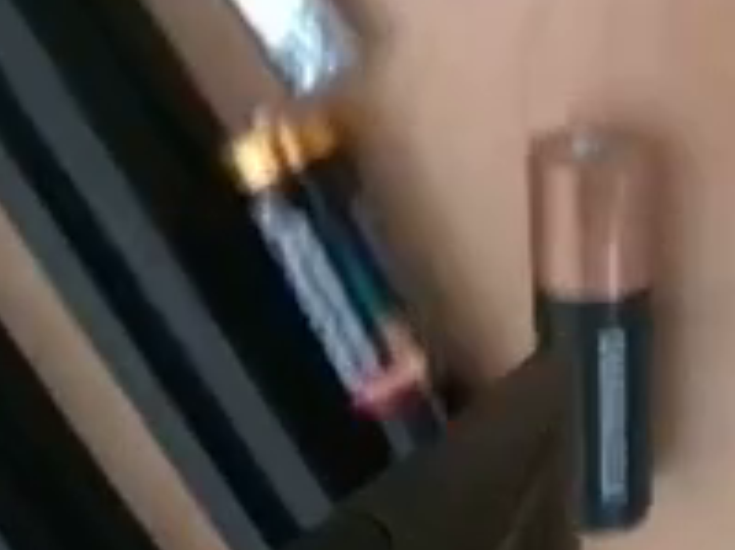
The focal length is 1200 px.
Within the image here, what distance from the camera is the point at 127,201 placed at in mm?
149

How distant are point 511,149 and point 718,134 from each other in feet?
0.084

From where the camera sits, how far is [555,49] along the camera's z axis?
5.33 inches

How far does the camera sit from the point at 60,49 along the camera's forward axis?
0.148 m

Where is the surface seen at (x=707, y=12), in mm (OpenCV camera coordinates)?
(37, -29, 125)

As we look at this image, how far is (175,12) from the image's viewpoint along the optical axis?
0.501 feet

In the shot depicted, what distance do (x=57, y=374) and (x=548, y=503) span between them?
0.114 meters

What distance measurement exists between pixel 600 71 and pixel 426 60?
2.2 centimetres

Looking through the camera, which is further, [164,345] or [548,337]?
[164,345]

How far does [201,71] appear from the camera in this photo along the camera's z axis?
154mm

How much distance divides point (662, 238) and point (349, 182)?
0.038m

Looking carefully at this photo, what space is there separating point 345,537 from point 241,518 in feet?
0.293

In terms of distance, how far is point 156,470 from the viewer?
0.185m

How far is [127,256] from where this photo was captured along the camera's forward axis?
0.152 m

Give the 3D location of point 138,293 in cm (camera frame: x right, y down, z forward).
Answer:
(-2.7, 0.2, 15.5)

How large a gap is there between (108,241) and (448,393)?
0.149 feet

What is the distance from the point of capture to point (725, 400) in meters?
0.142

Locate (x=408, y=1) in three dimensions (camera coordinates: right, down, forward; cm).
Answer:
(0.5, -3.2, 14.2)

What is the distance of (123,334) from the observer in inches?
6.15
